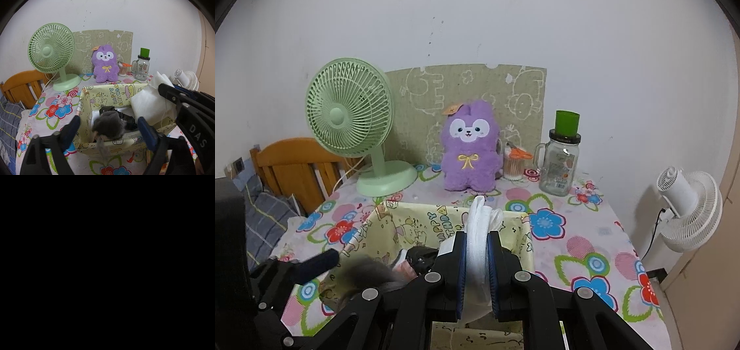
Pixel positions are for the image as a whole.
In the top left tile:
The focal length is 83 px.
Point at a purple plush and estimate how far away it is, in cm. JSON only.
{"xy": [105, 64], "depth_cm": 39.3}
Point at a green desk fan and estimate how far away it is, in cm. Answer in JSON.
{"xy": [51, 53], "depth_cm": 22.2}
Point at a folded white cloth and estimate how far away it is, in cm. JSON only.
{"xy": [149, 103], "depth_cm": 13.6}
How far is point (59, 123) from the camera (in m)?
0.222
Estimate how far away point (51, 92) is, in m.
0.359
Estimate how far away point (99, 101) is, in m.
0.238
